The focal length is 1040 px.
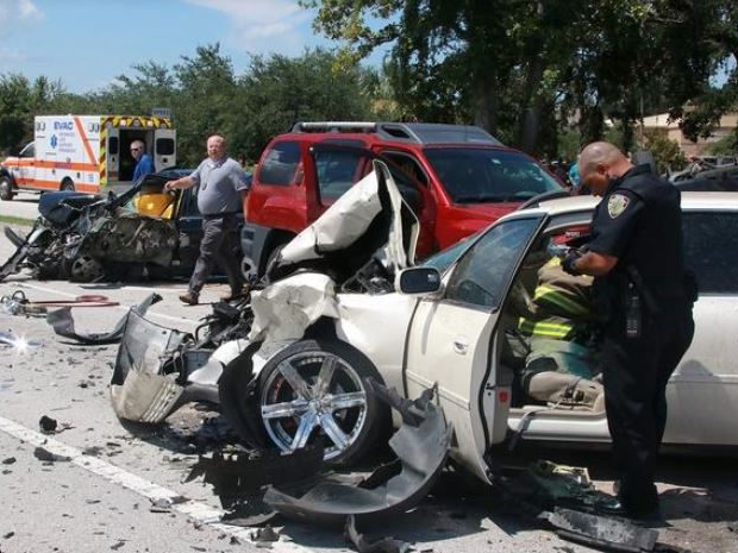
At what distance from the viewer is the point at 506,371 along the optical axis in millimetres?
5122

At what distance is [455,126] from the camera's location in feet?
37.5

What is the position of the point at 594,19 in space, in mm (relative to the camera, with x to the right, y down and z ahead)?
(4822, -5496, 22177)

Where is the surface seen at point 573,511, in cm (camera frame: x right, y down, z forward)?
(91, 105, 464)

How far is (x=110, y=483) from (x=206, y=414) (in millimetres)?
1393

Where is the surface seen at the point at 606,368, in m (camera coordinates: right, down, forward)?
(1.07, 0.41, 4.66)

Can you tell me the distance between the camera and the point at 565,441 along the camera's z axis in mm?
5097

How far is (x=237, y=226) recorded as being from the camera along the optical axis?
11.6m

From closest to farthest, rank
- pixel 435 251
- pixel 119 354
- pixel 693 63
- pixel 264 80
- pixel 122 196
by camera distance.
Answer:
1. pixel 119 354
2. pixel 435 251
3. pixel 122 196
4. pixel 693 63
5. pixel 264 80

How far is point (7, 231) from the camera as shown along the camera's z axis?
13.3 m

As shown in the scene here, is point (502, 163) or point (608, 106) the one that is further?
point (608, 106)

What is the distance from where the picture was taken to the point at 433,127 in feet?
36.3

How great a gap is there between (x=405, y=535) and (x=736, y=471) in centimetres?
214

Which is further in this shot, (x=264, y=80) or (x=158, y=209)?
(x=264, y=80)

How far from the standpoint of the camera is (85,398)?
706 centimetres

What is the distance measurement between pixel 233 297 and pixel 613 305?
339cm

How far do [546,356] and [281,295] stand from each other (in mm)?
1467

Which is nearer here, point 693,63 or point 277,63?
point 693,63

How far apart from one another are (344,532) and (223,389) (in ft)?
3.95

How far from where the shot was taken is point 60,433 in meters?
6.20

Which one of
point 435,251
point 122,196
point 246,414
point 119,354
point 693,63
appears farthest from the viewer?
point 693,63

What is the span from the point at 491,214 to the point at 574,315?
143 inches

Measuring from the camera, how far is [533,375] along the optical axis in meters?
5.44
